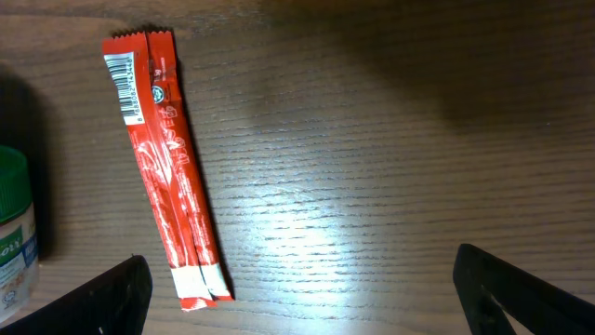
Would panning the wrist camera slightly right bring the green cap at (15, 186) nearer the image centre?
No
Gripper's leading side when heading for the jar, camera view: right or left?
Left
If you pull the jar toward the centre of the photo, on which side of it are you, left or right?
Right
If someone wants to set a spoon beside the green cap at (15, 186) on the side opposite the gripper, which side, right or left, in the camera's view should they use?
Left
